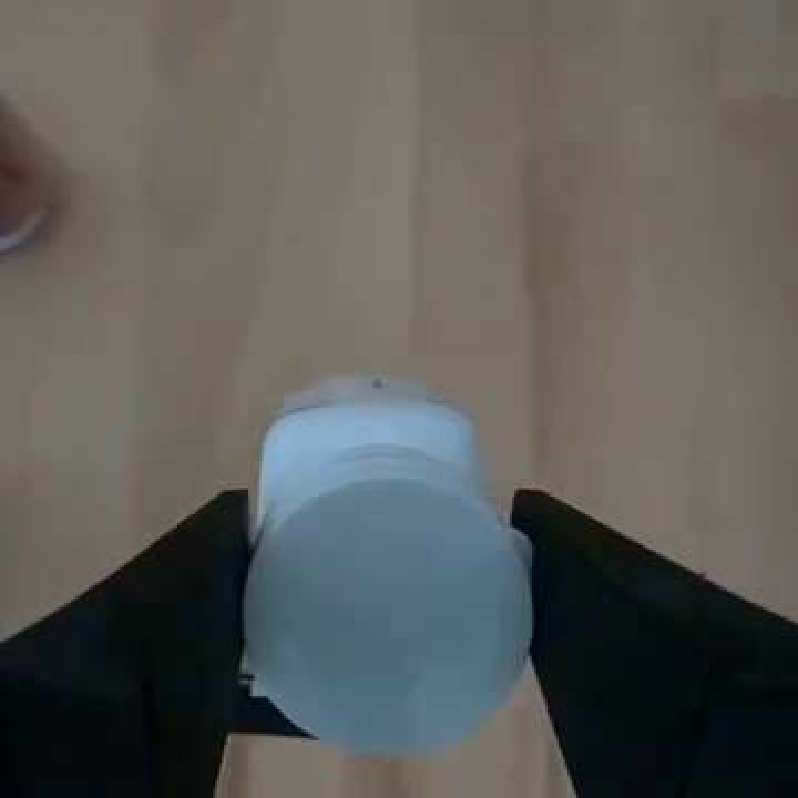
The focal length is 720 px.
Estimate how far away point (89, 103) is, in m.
0.211
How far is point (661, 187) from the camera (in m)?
0.338
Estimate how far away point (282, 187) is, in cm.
20.3
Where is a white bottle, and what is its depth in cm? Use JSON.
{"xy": [384, 590], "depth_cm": 8.9}
